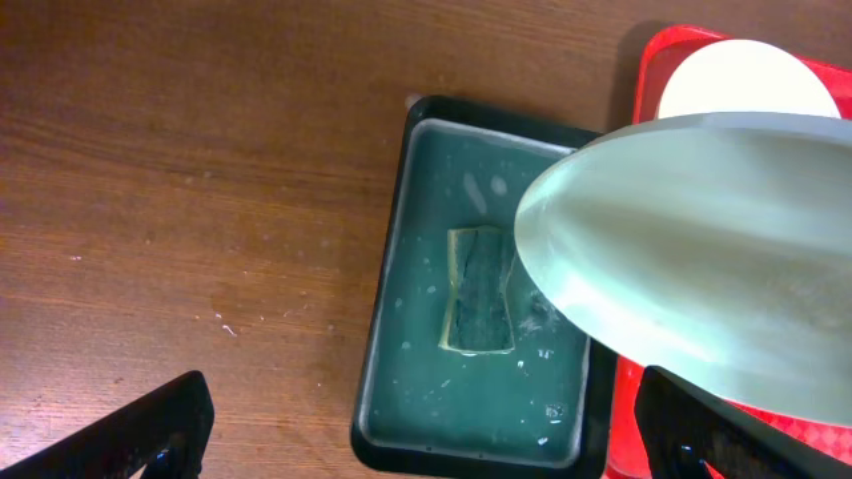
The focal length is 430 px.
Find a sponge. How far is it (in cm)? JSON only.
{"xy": [479, 289], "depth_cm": 34.3}
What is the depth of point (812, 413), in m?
0.215
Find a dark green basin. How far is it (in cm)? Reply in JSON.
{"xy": [414, 387], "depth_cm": 33.1}
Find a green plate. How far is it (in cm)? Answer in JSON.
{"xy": [706, 268], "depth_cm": 21.3}
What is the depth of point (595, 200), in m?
0.204
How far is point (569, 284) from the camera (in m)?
0.253
